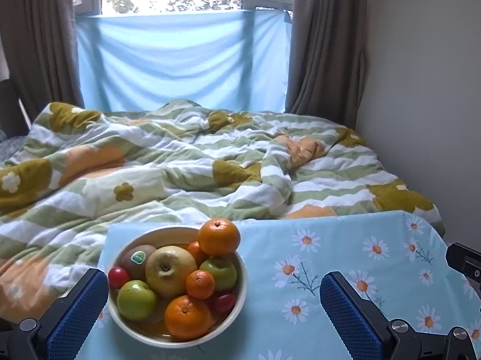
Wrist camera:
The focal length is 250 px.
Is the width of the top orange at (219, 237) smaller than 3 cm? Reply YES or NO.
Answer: NO
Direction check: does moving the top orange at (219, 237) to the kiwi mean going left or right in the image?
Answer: left
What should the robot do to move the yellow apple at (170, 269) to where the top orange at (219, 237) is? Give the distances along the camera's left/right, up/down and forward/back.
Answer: right: 6.2 cm, up: 3.9 cm, forward: 2.6 cm
